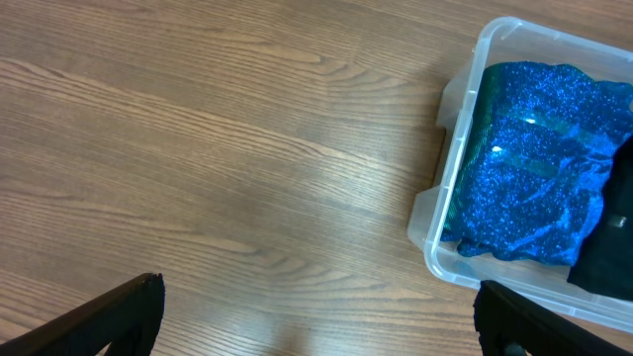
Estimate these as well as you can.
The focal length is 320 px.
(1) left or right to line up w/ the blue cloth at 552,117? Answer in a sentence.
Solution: To center on the blue cloth at 552,117, the arm must translate right.
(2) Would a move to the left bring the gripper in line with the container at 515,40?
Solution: no
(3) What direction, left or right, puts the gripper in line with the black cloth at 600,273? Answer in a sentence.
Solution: To line up with the black cloth at 600,273, the gripper must shift right.
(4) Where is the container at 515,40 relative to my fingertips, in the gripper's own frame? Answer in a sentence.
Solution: The hand-frame displacement from the fingertips to the container at 515,40 is 20.9 centimetres to the right, 5.6 centimetres up and 29.8 centimetres forward.
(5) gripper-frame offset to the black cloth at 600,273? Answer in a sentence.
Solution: Measured from the fingertips in the gripper's own frame, the black cloth at 600,273 lies 30.6 centimetres to the right, 17.1 centimetres down and 19.4 centimetres forward.
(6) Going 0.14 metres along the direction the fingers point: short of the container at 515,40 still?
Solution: yes
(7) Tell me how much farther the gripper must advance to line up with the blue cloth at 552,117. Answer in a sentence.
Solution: Measured along the approach axis, the fingertips are short of the blue cloth at 552,117 by 24.8 centimetres.
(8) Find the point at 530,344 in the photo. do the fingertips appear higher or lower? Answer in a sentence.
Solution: The fingertips are higher in the photo.
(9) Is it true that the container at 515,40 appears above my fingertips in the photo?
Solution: Yes.
